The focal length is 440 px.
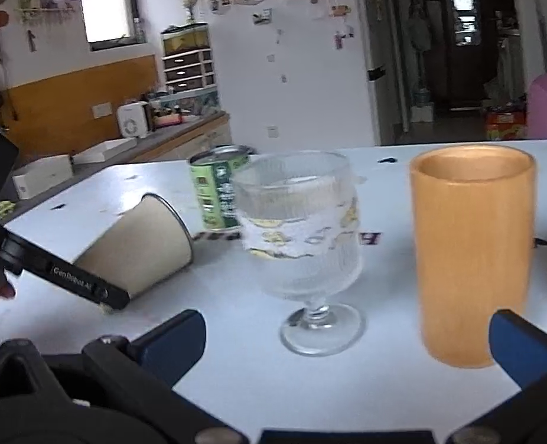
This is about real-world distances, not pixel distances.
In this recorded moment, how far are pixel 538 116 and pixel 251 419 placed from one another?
1176mm

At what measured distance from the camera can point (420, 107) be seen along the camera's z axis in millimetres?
3900

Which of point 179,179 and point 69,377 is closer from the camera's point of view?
point 69,377

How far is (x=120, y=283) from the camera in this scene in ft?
1.157

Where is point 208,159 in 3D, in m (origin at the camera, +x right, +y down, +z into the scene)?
(-0.074, -0.069, 0.486)

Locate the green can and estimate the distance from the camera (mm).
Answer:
(217,190), 468 mm

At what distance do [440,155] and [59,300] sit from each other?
0.372m

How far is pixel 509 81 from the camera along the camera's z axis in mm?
3123

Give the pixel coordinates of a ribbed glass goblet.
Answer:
[303, 231]

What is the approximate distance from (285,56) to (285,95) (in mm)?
262

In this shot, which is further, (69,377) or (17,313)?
(17,313)

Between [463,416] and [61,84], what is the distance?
2.701m

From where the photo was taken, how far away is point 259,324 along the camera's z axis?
31.1 centimetres

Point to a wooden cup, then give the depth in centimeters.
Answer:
[471,249], 19.0 centimeters

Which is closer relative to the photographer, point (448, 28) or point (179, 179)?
point (179, 179)

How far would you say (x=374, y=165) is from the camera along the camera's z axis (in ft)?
1.953

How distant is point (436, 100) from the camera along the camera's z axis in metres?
4.230

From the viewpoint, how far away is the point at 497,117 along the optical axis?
8.038ft

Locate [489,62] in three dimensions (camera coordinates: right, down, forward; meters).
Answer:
(2.148, -1.625, 3.854)

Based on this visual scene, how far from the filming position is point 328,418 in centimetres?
21.5
